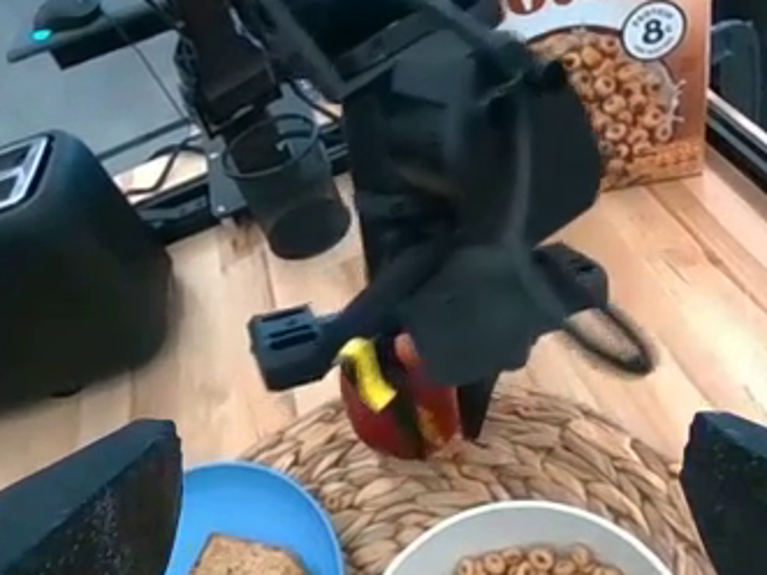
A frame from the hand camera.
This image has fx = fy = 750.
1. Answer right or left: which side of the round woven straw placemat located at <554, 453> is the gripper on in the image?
Left.
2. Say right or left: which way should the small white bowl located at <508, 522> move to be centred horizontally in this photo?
Left.
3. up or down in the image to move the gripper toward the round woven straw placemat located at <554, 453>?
Down.
